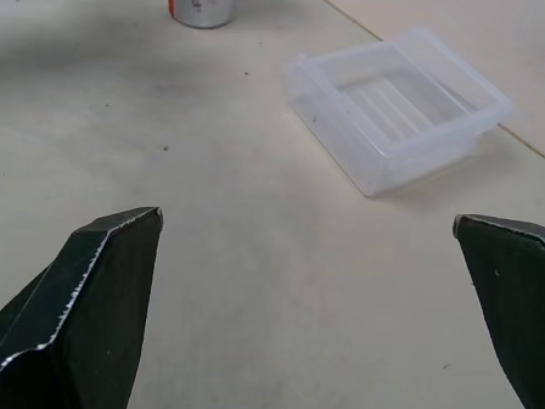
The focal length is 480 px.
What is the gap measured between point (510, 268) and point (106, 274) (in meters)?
0.067

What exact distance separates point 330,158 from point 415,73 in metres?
0.101

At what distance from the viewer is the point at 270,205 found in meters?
0.258

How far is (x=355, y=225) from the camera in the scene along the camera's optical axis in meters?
0.255

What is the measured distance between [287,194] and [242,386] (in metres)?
0.105

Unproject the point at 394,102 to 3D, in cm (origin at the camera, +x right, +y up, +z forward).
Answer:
(7.9, 6.6, 30.9)

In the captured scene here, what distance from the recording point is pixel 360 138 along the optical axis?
26.5 centimetres

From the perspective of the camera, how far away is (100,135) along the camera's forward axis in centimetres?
27.4

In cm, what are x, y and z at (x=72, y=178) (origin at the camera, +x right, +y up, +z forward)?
(-10.5, 1.4, 25.3)

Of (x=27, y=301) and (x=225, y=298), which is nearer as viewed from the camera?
(x=27, y=301)

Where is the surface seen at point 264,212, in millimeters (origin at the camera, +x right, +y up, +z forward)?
(-4, -4, 254)

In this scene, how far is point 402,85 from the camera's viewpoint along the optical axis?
320 mm

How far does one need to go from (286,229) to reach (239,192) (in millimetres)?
34

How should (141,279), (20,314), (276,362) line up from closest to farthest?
1. (20,314)
2. (141,279)
3. (276,362)

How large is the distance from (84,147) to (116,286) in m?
0.212

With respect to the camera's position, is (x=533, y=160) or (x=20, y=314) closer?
(x=20, y=314)

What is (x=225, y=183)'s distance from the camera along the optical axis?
26.4cm

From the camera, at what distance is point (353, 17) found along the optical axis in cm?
37.9

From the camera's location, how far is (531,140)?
31.5cm

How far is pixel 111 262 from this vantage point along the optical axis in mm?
74

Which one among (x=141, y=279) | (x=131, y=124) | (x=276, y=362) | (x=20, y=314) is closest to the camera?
(x=20, y=314)

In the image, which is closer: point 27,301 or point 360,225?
point 27,301

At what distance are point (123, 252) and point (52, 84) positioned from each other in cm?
25.5
